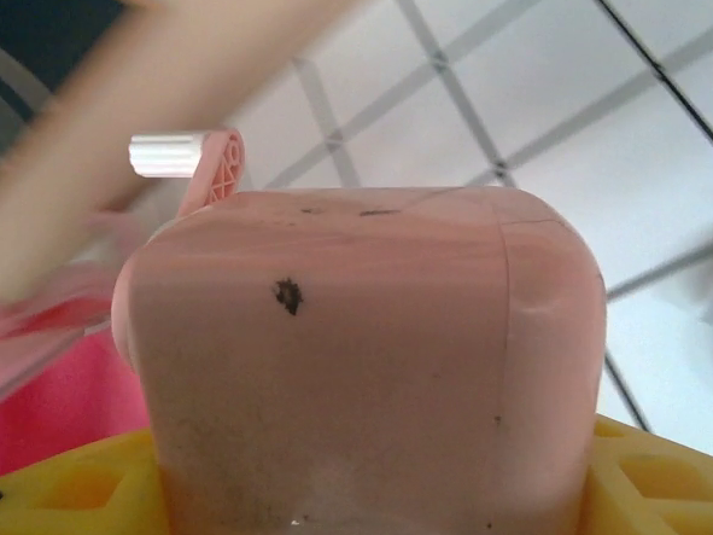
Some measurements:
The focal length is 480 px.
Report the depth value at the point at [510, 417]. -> 5.8 centimeters
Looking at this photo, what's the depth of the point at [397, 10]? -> 37.3 centimeters
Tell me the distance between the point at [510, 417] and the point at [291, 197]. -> 4.9 centimeters
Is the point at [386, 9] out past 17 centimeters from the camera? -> yes
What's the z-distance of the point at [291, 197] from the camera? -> 8.2 centimeters
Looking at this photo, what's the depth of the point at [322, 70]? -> 40.4 centimeters
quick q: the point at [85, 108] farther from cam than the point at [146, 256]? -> yes
